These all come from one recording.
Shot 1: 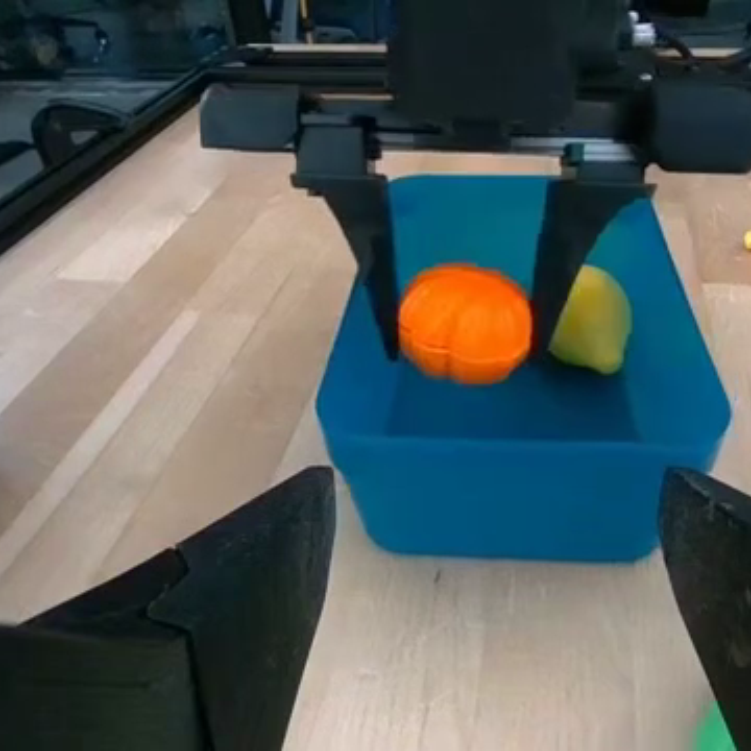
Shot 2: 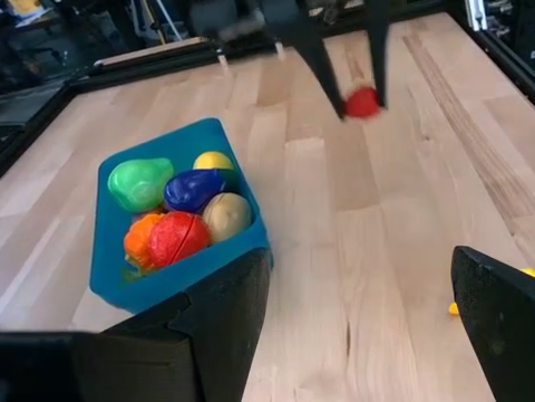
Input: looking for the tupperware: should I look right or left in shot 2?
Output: left
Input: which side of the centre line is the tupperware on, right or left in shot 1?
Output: right
